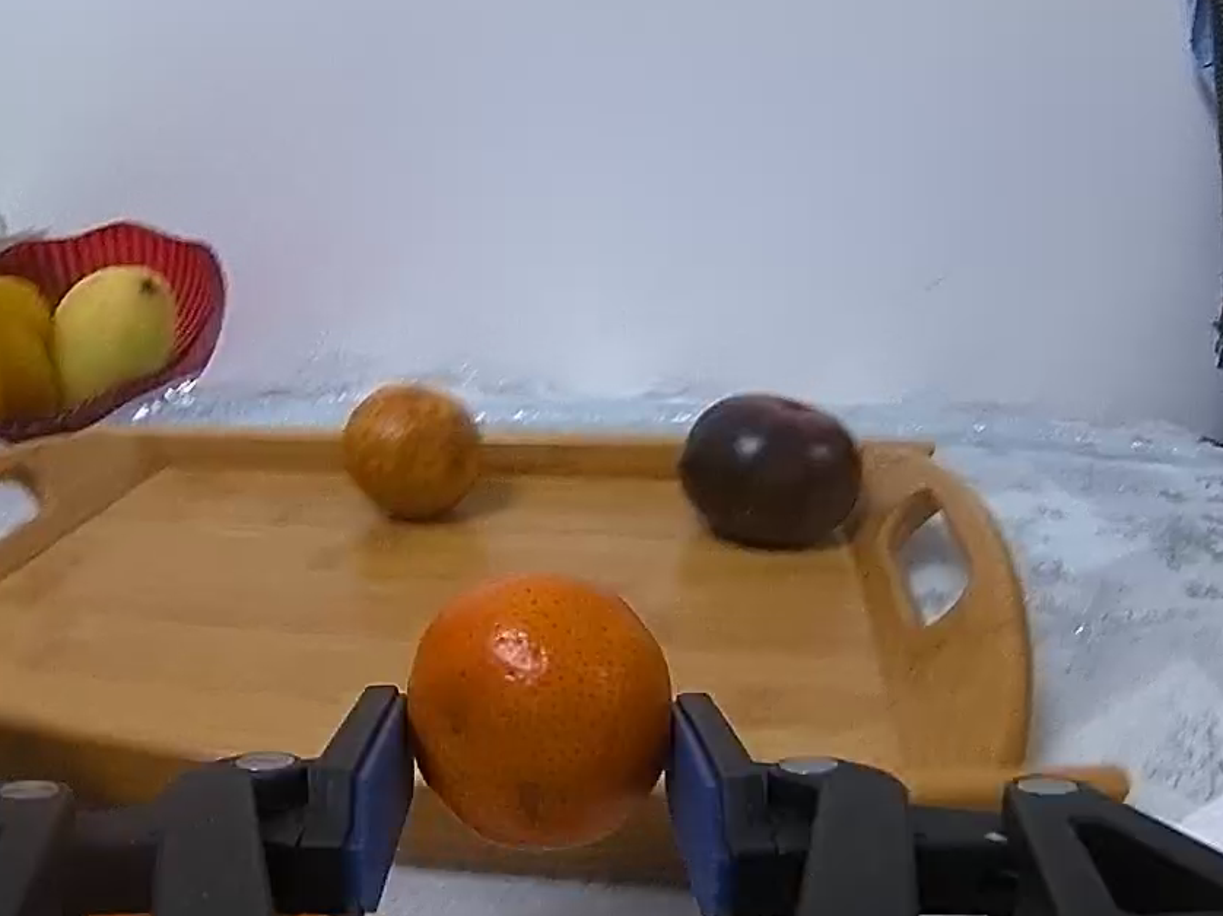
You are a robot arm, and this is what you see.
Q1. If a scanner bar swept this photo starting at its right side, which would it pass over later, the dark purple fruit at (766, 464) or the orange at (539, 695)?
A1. the orange

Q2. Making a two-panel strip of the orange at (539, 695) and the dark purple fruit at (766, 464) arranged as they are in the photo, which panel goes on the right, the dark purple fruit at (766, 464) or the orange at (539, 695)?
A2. the dark purple fruit

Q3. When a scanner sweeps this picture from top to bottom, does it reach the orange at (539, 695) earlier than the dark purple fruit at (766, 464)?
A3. no

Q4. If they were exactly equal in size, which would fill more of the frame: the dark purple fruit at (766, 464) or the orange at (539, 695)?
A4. the orange

